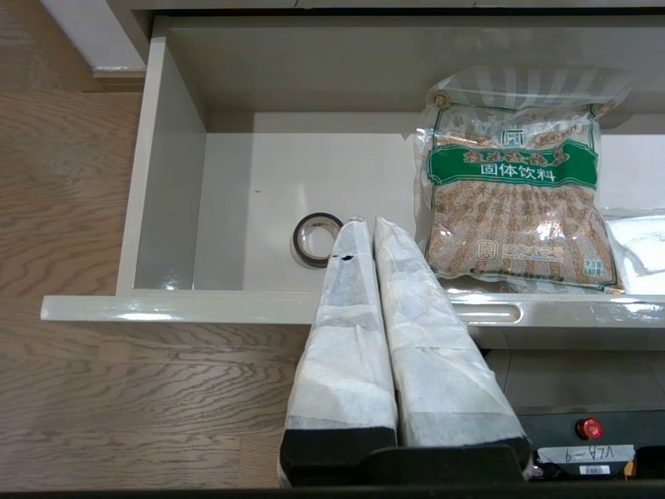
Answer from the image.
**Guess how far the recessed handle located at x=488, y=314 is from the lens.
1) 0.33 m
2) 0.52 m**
1

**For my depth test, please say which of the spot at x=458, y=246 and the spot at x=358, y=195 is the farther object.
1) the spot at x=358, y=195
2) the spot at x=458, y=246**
1

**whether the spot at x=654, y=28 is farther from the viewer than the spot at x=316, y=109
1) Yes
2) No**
2

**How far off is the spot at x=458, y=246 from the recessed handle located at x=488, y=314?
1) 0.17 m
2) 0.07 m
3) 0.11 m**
1

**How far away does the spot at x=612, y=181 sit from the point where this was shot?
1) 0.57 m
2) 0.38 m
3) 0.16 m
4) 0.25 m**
1

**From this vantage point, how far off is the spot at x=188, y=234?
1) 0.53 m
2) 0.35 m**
1

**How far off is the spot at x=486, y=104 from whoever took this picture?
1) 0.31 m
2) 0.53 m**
2

